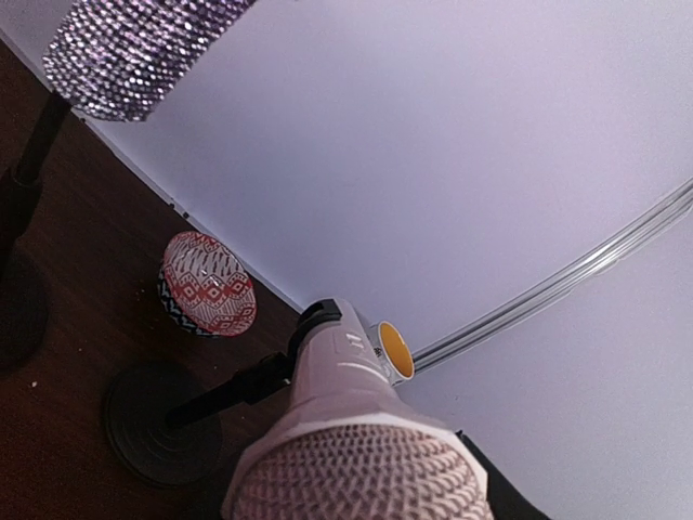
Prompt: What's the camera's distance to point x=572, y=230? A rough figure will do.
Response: It's about 55 centimeters away.

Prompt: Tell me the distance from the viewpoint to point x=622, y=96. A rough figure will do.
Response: About 41 centimeters.

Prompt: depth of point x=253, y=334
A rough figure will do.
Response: About 44 centimeters from the camera.

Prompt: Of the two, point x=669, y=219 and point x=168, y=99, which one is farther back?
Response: Point x=669, y=219 is the farther one.

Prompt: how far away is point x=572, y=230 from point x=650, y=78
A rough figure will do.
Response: Best guess: 29 centimeters.

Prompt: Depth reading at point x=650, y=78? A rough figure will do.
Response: It's 39 centimeters away.

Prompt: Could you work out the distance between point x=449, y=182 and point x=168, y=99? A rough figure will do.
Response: Looks like 38 centimeters.

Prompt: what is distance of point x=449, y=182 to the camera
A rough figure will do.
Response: 49 centimeters, roughly.

